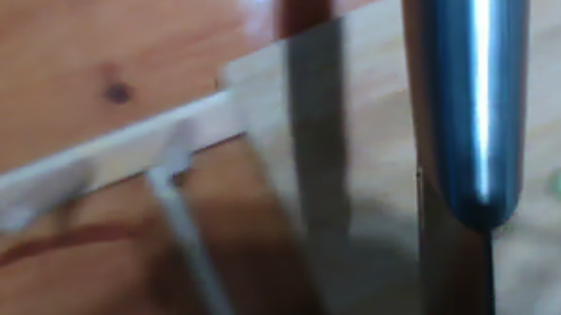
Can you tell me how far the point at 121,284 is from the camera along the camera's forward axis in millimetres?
360

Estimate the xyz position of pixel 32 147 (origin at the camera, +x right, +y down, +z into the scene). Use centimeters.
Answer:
(-10.2, -0.4, 35.2)

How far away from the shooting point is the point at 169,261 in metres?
0.36

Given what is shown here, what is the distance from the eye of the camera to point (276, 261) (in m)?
0.36

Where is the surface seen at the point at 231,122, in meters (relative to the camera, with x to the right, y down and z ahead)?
(-0.020, -0.014, 0.340)

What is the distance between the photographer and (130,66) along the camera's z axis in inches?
13.78

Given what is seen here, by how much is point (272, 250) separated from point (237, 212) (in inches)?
0.87

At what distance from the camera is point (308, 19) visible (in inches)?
13.82

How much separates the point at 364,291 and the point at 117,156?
0.12m

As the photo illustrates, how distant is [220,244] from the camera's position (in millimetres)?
360

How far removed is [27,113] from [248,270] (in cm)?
11.3

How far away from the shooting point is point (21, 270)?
0.36 meters

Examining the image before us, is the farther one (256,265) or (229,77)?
(256,265)

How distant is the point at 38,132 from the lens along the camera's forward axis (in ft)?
1.15

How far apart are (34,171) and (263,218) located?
9.6 cm

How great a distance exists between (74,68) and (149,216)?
0.225 ft

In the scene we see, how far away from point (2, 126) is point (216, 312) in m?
0.12

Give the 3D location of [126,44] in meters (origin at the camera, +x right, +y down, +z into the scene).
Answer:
(-0.063, -0.047, 0.349)

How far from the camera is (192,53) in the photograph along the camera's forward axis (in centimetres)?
35.1
